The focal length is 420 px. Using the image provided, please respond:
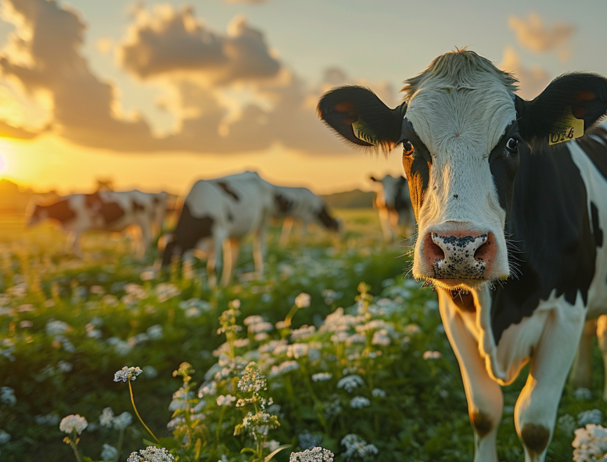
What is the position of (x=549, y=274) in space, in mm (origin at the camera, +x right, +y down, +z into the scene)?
(1390, 247, 2359)

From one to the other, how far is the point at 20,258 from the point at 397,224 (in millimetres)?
10895

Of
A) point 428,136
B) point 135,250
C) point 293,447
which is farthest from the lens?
point 135,250

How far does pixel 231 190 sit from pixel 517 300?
8.14m

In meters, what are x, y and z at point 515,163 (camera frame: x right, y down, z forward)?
(1.08, -0.35, 2.13)

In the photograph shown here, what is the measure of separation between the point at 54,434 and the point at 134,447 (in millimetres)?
642

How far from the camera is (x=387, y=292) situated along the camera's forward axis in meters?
5.54

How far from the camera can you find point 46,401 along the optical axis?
3.31 m

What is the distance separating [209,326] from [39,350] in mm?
1961

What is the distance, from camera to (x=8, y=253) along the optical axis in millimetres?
10651

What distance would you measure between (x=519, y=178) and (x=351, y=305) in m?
4.47

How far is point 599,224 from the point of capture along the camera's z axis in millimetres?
2762

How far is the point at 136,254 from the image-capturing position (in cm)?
1368

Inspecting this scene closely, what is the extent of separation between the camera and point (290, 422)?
2889mm

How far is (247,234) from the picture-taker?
34.2 ft

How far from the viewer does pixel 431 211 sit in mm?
1966

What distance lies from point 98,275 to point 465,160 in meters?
8.93

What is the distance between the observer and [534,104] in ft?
7.45

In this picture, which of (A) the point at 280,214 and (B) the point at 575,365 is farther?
(A) the point at 280,214

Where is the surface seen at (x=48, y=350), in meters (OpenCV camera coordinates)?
(-2.29, 1.07, 3.73)

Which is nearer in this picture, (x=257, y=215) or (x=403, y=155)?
(x=403, y=155)

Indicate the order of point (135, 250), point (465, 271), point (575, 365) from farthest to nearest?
point (135, 250) > point (575, 365) > point (465, 271)

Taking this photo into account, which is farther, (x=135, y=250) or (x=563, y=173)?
(x=135, y=250)
